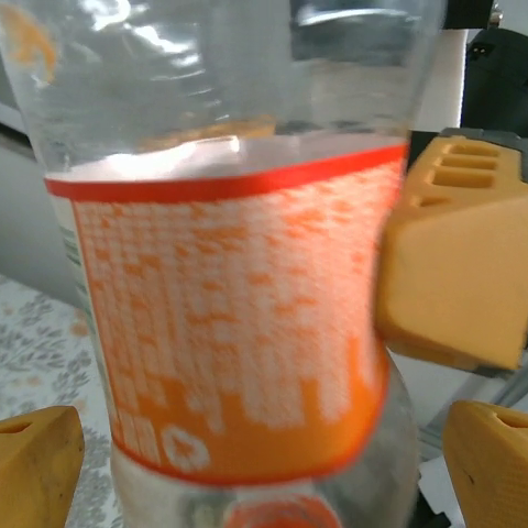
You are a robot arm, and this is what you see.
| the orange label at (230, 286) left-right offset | Left by 4 millimetres. |
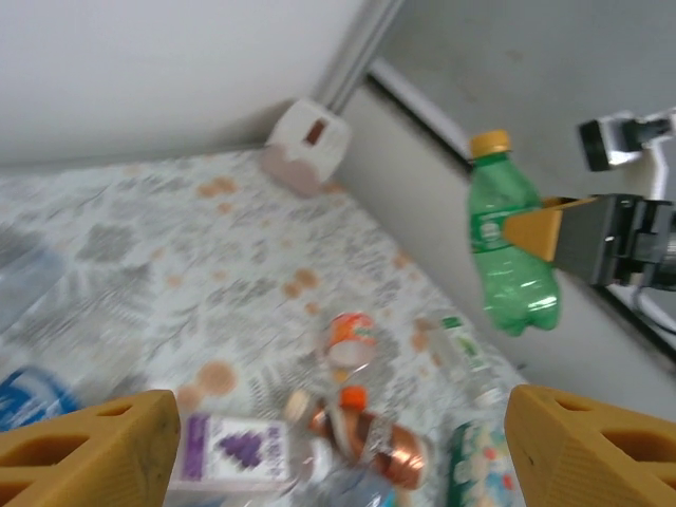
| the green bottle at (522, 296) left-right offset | Right by 141 millimetres. |
